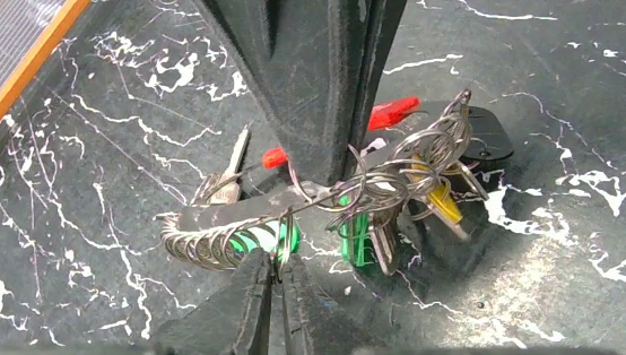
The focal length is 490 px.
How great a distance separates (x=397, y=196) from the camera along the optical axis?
0.479ft

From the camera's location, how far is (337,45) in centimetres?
11.1

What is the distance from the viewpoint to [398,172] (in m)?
0.14

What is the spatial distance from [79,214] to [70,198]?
0.02m

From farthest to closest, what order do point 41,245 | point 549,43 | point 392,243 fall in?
point 41,245 → point 549,43 → point 392,243

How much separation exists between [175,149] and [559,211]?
20.2 centimetres

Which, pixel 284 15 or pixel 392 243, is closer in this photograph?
pixel 284 15

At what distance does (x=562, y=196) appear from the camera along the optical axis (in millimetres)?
180

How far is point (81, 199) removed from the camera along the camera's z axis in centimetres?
30.7

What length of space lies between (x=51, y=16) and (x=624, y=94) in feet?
1.42

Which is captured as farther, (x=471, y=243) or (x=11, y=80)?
(x=11, y=80)

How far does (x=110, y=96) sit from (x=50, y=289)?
138 millimetres

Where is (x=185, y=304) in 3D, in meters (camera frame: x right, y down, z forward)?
(-0.063, 0.063, 0.234)

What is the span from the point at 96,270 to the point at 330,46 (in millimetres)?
222

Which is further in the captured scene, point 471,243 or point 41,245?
point 41,245

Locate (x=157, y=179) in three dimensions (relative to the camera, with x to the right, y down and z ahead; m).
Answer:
(-0.091, 0.001, 0.282)

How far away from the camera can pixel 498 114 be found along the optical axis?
0.20 m

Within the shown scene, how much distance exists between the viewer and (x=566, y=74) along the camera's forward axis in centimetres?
20.0

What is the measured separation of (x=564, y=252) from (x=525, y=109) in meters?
0.06

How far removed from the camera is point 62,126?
1.160ft

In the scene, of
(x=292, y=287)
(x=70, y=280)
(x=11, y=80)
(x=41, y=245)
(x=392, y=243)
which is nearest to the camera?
(x=292, y=287)

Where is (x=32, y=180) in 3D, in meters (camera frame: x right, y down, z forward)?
(-0.205, 0.002, 0.343)

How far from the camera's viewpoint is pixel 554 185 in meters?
0.18
